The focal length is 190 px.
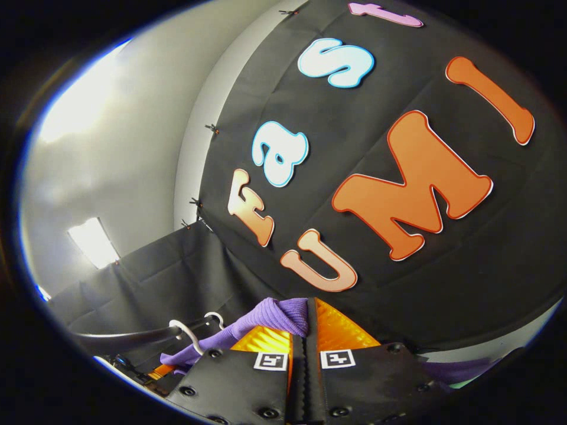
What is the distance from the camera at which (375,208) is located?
47.0 centimetres

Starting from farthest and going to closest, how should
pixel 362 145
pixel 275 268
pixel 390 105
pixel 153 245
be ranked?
pixel 153 245, pixel 275 268, pixel 362 145, pixel 390 105

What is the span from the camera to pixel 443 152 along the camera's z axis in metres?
0.29

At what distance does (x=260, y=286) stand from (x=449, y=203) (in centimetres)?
103.3

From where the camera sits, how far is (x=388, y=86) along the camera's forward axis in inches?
11.87

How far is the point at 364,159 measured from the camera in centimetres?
44.2

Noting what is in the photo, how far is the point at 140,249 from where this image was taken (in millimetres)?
956

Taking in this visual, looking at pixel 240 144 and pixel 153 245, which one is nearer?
pixel 240 144

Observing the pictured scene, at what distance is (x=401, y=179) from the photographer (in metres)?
0.40

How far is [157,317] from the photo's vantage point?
0.69 m

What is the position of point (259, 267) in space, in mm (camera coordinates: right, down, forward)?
(-132, 330, 966)

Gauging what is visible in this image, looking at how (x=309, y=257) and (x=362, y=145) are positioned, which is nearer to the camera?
(x=362, y=145)

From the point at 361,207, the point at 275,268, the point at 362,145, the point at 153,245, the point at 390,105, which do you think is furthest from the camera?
the point at 153,245

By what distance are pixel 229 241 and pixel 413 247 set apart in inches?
36.83

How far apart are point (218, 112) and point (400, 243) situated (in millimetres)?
1060

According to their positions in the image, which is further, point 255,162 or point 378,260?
point 255,162

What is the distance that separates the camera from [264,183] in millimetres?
723

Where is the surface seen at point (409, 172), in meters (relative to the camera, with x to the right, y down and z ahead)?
(0.302, -0.115, 0.373)

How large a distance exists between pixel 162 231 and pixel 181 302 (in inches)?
34.19

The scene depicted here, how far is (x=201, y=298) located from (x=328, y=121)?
114.5cm

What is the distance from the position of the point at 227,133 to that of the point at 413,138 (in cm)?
75.9

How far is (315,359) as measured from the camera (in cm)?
6.2

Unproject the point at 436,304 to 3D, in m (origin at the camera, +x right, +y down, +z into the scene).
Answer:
(0.549, 0.381, 0.434)
